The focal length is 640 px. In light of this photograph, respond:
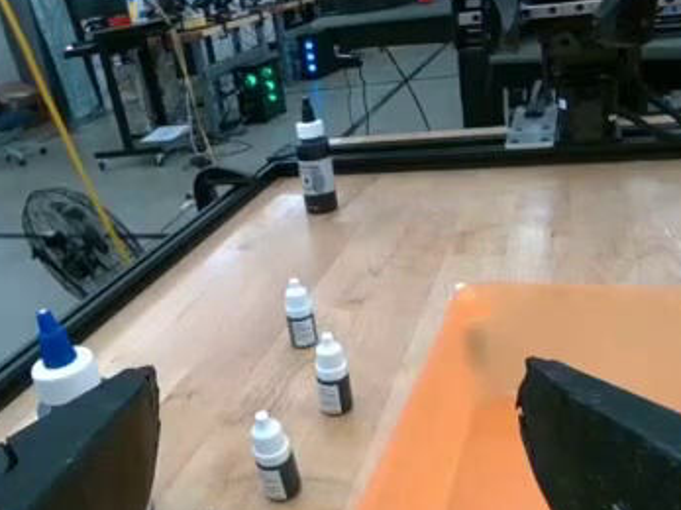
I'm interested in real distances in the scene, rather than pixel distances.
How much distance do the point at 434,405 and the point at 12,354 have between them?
0.315 meters

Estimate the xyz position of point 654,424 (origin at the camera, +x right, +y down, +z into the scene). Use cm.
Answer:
(3.8, 2.1, 8.2)

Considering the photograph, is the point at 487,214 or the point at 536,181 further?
the point at 536,181

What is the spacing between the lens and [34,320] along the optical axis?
7.783 feet

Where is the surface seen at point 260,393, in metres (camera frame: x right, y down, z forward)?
(-0.051, 0.086, 0.392)

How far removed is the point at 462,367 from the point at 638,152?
448 millimetres

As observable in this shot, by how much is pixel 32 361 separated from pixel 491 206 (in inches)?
16.82

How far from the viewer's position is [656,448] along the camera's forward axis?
7.6cm

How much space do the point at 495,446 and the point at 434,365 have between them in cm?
6.0

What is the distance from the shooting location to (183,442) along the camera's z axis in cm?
35.7

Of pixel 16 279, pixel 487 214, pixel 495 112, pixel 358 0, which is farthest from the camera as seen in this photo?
pixel 16 279

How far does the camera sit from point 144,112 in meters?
4.915

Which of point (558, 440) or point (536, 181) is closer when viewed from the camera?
point (558, 440)

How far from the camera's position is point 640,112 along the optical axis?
74.7 cm

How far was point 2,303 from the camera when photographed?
2.568 metres

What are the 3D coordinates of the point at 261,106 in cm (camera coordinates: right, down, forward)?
(-61.2, -113.9, 489.0)

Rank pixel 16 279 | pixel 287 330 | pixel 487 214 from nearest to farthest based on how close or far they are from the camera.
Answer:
pixel 287 330 → pixel 487 214 → pixel 16 279

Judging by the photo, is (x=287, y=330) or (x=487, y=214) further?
(x=487, y=214)

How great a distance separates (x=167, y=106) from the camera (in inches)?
187.61

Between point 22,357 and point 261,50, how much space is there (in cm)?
459.1

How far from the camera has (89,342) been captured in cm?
48.2

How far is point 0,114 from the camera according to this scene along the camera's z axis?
208.54 inches

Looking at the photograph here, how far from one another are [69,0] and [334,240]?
167.72 inches
